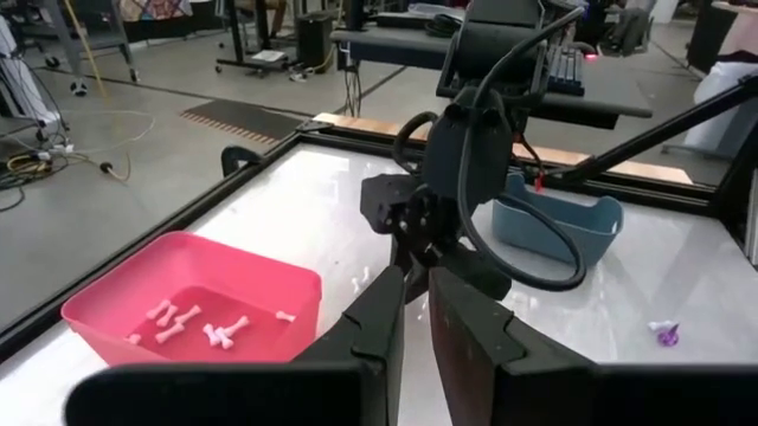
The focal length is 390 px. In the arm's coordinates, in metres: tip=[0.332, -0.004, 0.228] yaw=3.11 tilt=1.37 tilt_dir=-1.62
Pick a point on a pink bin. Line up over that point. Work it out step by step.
Pink bin: pixel (191, 271)
Where the gripper would land: below the image
Gap right in the image ~ -0.204 m
Gap up in the image ~ 0.237 m
Image right, in the arm's axes = (cos(yaw), sin(yaw)) = (cos(3.11), sin(3.11)) = (-1.000, 0.032)
Image up, in the arm's axes = (-sin(yaw), cos(yaw)) = (-0.032, -1.000)
Move = gap right * image right + gap up * image up = -0.204 * (-1.000, 0.032) + 0.237 * (-0.032, -1.000) = (0.196, -0.244) m
New position = tip + move = (0.332, -0.004) + (0.196, -0.244) = (0.528, -0.248) m
Length of the move = sqrt(0.196**2 + (-0.244)**2) = 0.313 m
Already lined up (within 0.02 m)? 0.313 >= 0.02, so no
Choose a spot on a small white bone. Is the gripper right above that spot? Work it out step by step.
Small white bone: pixel (154, 312)
Where the gripper would land: below the image
Gap right in the image ~ -0.223 m
Gap up in the image ~ 0.190 m
Image right, in the arm's axes = (cos(yaw), sin(yaw)) = (cos(3.11), sin(3.11)) = (-1.000, 0.032)
Image up, in the arm's axes = (-sin(yaw), cos(yaw)) = (-0.032, -1.000)
Move = gap right * image right + gap up * image up = -0.223 * (-1.000, 0.032) + 0.190 * (-0.032, -1.000) = (0.217, -0.197) m
New position = tip + move = (0.332, -0.004) + (0.217, -0.197) = (0.549, -0.201) m
Length of the move = sqrt(0.217**2 + (-0.197)**2) = 0.293 m
Lined up (within 0.02 m)? 0.293 >= 0.02, so no
